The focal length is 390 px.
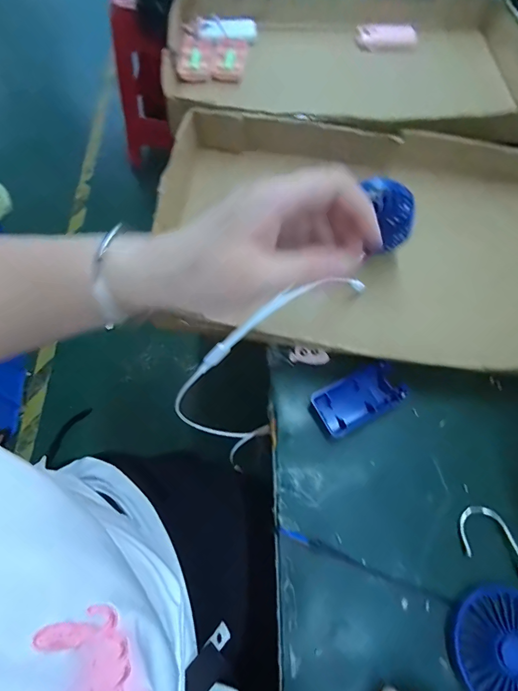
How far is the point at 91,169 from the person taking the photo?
4.930 feet

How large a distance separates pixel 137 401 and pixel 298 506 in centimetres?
68.4

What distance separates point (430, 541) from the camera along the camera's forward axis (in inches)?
13.64

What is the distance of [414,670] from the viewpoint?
0.309 m

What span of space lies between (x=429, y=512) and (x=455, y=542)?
0.030 metres

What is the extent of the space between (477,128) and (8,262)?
0.547 m

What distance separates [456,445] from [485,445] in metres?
0.033

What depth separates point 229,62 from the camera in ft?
1.943

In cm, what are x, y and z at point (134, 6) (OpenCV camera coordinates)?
(-33.5, -90.8, 105.6)

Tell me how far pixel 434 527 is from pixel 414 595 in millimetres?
58

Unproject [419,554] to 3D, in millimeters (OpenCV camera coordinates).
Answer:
(140, 182, 343)

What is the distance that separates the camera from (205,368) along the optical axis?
379 millimetres

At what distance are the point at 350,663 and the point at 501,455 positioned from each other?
0.237 meters

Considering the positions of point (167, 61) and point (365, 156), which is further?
point (167, 61)

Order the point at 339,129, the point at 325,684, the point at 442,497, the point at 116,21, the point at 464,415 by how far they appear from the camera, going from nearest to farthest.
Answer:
the point at 325,684 → the point at 442,497 → the point at 464,415 → the point at 339,129 → the point at 116,21

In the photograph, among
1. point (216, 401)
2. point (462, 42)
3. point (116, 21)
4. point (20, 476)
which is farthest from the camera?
point (116, 21)

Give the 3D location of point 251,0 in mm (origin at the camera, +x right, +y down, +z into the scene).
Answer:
(-12, -567, 648)

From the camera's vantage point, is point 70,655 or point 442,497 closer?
point 70,655

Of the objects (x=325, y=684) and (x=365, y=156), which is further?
(x=365, y=156)

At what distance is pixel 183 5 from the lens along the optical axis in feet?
2.059

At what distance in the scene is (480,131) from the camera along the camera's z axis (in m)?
0.502

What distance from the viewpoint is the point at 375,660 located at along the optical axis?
0.310 metres

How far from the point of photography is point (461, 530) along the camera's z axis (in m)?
0.349
